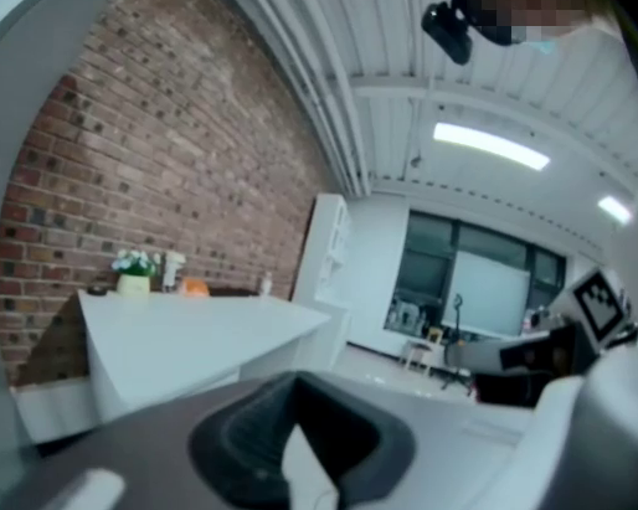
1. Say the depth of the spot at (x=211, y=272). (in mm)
I'd estimate 943 mm.
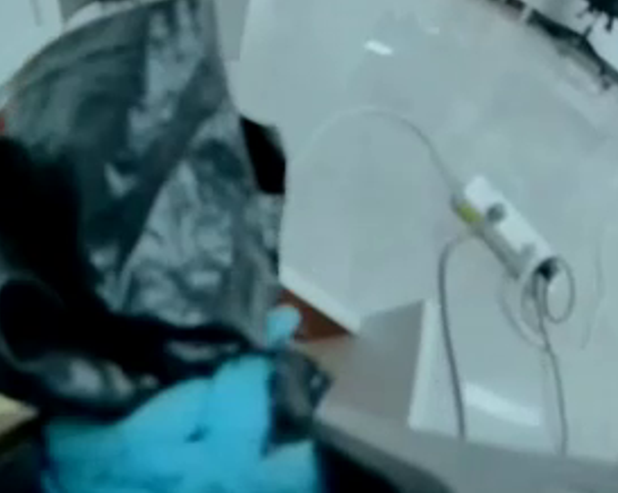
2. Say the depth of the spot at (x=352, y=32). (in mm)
I'd estimate 860 mm.
